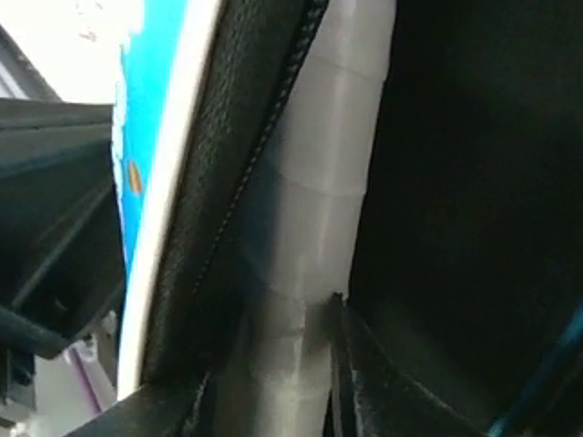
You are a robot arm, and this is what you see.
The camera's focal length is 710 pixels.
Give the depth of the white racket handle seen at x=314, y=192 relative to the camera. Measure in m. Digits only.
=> 0.132
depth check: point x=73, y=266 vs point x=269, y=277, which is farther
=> point x=73, y=266
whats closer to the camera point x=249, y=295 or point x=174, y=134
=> point x=174, y=134
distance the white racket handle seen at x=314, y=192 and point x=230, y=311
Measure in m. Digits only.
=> 0.031
